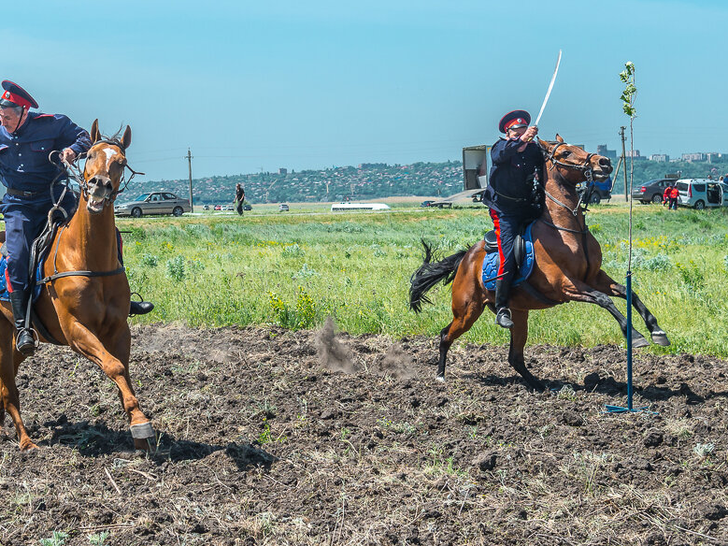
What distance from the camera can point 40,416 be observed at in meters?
9.46

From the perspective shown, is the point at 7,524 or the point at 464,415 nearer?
the point at 7,524

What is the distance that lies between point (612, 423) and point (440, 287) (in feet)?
31.0

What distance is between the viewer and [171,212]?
56.5m

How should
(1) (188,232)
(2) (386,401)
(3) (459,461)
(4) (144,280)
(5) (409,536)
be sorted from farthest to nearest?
(1) (188,232) > (4) (144,280) > (2) (386,401) > (3) (459,461) > (5) (409,536)

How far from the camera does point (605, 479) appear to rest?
22.6ft

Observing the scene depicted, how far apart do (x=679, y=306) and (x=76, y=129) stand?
30.2 feet

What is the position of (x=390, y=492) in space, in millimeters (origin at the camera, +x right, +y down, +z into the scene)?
(179, 1502, 6777)

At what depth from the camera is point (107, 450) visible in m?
8.14

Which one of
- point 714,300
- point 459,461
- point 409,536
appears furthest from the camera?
point 714,300

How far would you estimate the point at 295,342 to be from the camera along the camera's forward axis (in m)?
12.7

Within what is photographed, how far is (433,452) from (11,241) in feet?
13.4

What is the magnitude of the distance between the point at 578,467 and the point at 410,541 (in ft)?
5.80

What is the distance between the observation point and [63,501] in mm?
6578

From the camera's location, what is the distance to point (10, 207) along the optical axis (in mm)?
8754

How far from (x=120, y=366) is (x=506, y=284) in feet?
14.3

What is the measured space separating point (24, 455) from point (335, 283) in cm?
1060

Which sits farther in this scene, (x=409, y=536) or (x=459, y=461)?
(x=459, y=461)

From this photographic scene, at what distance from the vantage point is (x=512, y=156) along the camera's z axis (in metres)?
10.1

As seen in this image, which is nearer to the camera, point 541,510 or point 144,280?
point 541,510

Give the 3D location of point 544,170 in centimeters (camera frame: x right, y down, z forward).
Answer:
(187, -106, 1025)

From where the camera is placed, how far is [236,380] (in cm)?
1049

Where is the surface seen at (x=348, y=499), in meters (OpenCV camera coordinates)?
(-0.11, 1.52, 6.61)
